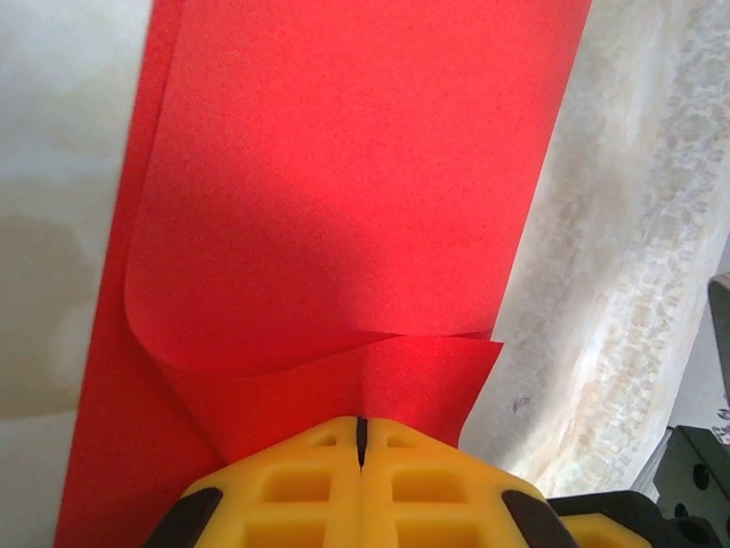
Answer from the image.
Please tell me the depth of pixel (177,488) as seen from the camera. That's 68 mm.
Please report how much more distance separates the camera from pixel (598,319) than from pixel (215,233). About 140 mm.
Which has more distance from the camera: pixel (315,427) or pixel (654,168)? Pixel (654,168) is more distant.
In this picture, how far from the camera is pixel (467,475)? About 68 mm.
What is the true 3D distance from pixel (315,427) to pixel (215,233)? 43 mm
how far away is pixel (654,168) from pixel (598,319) I'd say 73 mm.
